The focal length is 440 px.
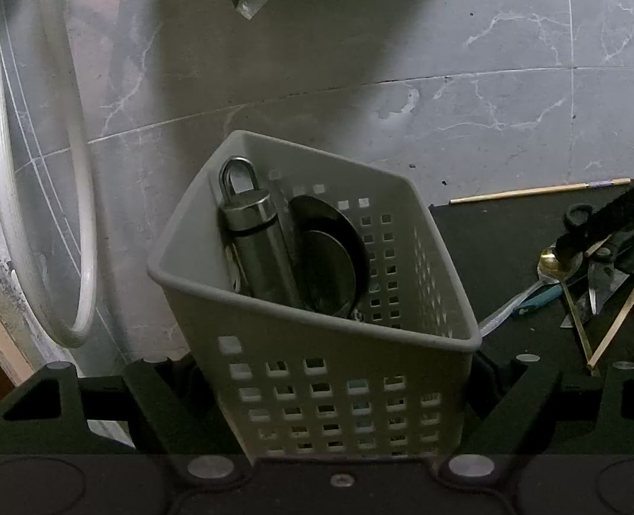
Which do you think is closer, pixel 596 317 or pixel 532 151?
pixel 596 317

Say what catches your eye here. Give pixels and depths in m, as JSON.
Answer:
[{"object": "dark bench", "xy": [485, 251], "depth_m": 0.380}]

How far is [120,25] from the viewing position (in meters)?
0.37

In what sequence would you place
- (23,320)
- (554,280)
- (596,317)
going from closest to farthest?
(596,317) → (554,280) → (23,320)

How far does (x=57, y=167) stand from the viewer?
0.45m

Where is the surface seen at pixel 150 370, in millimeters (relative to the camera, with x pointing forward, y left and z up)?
(95, 38, -26)

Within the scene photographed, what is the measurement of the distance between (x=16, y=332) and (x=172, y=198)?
23.9 cm

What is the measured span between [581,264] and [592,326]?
6.6cm

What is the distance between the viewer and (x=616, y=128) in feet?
1.36

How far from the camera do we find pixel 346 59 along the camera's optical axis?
0.39m

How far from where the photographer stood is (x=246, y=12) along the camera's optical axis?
286mm

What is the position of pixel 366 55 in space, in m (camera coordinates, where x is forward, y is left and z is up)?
(0.388, -0.045, 0.191)

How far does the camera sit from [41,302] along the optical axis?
0.29 meters

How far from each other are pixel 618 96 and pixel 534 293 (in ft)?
0.92

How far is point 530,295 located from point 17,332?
1.679ft

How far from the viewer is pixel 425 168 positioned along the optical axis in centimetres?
44.8

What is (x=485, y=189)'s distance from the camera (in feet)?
1.50

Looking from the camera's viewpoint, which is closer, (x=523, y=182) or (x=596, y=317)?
(x=596, y=317)
